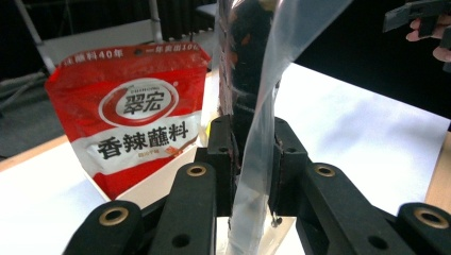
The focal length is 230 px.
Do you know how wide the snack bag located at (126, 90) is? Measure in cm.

16.9 centimetres.

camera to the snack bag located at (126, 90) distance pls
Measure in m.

0.239 metres.

